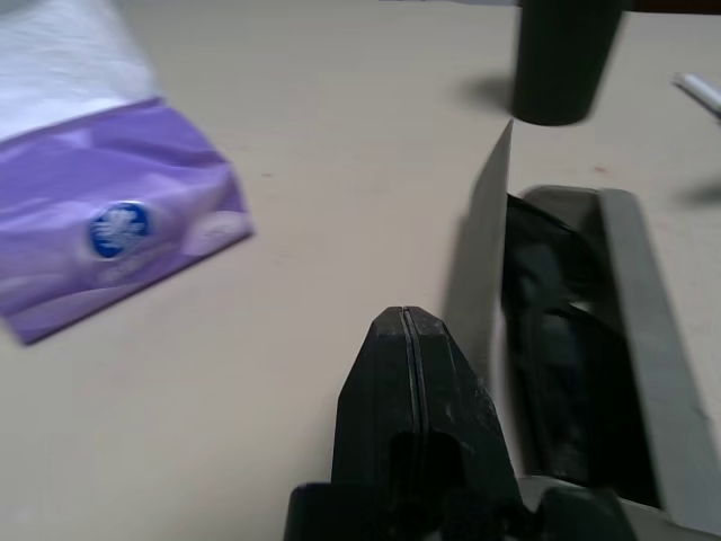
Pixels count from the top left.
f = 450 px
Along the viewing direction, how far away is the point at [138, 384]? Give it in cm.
17 cm
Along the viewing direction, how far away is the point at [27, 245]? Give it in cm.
17 cm
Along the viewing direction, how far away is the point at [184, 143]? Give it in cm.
20 cm
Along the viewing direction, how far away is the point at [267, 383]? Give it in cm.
17 cm
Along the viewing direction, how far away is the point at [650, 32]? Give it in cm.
47 cm
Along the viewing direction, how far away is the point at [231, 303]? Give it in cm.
20 cm
